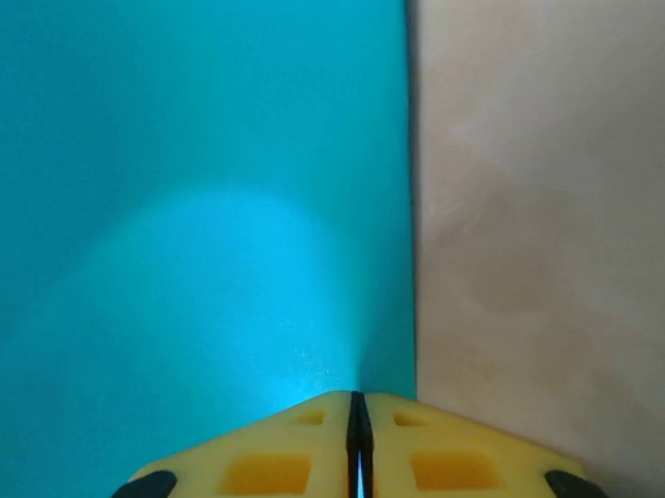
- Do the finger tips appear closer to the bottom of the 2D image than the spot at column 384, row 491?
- no
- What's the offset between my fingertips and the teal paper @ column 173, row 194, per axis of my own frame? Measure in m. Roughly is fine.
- left 0.04 meters / up 0.03 meters / forward 0.02 meters
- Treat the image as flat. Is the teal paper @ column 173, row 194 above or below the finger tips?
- above
